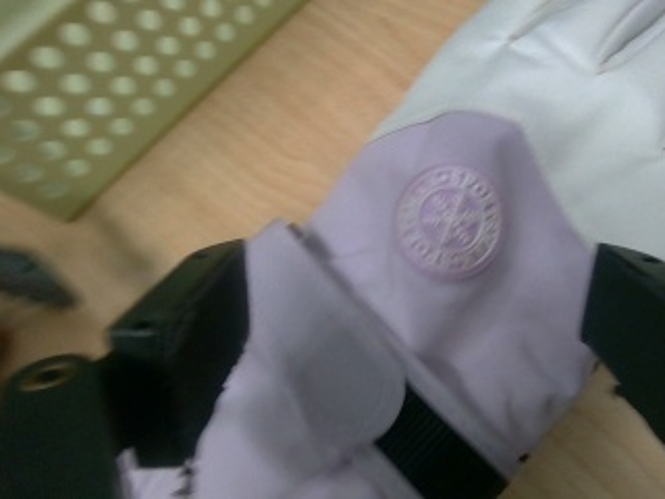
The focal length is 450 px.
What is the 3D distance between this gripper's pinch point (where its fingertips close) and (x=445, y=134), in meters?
0.041

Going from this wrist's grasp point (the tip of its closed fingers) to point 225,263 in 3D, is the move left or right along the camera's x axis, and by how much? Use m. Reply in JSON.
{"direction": "left", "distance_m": 0.038}

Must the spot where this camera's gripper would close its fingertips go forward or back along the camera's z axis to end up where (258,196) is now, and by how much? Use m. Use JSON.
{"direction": "forward", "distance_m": 0.115}

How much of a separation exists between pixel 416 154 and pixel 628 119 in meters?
0.057

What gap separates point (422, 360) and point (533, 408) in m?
0.028

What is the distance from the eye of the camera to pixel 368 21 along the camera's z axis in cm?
25.6

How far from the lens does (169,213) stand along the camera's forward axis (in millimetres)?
237

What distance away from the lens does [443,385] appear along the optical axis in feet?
0.338

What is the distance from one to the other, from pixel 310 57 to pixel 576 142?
17.8 centimetres

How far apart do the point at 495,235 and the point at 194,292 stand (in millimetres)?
74

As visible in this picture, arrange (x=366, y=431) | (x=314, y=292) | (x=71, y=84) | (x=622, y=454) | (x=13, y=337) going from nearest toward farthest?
(x=366, y=431)
(x=314, y=292)
(x=622, y=454)
(x=71, y=84)
(x=13, y=337)

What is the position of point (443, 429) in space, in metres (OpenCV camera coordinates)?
(0.025, 0.040, 0.099)

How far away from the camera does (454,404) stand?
10.1cm

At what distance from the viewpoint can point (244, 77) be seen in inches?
10.32

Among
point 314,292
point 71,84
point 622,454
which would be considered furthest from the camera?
point 71,84

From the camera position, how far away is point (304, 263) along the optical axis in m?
0.126

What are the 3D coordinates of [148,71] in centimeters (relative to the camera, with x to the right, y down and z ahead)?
(-9.1, -8.8, 23.1)

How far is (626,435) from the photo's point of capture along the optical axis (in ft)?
0.475

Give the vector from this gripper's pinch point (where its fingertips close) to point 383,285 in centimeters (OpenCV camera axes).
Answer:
(-0.5, 0.3, 0.5)

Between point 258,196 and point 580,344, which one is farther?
point 258,196

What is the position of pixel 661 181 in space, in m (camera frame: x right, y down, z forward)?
(0.084, -0.017, 0.107)

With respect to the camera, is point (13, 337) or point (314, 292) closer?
point (314, 292)

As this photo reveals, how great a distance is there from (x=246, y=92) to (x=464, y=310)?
0.197 m

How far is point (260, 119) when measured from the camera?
0.807ft

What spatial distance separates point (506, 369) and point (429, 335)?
0.020m

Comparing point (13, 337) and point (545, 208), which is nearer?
point (545, 208)

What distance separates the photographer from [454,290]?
0.110m
